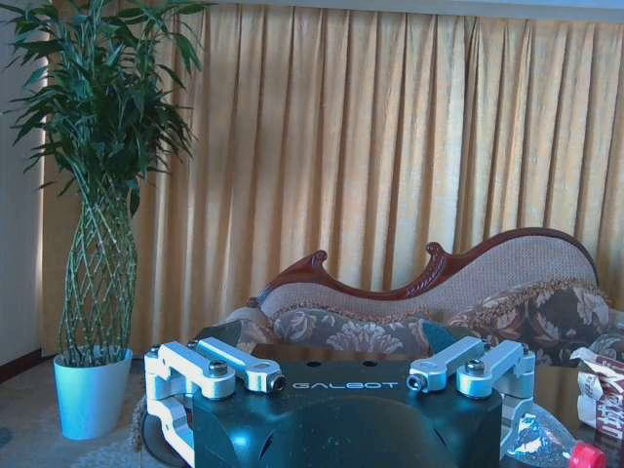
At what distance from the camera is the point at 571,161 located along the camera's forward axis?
239.1cm

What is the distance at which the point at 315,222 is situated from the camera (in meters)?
2.450

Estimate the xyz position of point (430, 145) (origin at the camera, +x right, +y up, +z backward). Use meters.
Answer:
(0.726, 0.582, -2.386)

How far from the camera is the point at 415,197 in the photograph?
2.384 meters

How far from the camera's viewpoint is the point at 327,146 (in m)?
2.409

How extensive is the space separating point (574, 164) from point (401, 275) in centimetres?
129.0

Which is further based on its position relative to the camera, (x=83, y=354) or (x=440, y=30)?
(x=440, y=30)

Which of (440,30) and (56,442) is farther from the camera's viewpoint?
(440,30)

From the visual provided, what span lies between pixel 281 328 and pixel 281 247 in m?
0.930

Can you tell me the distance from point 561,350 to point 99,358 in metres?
2.035

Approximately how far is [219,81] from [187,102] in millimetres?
244

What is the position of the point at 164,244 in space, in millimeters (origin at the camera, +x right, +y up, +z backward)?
(-953, -32, -2446)

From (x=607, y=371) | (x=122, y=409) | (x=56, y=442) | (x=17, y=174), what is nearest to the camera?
(x=607, y=371)

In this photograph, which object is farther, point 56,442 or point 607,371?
point 56,442

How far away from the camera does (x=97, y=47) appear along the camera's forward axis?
1.696 metres

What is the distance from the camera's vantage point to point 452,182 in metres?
2.344

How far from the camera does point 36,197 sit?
2.390m

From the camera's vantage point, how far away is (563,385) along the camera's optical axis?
0.626 metres

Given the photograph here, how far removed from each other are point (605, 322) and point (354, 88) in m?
1.790

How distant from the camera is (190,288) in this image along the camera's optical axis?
244.6cm

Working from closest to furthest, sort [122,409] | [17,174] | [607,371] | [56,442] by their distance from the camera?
[607,371]
[56,442]
[122,409]
[17,174]

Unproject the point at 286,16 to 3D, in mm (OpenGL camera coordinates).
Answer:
(-171, 1385, -2368)

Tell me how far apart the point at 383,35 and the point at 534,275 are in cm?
165.1
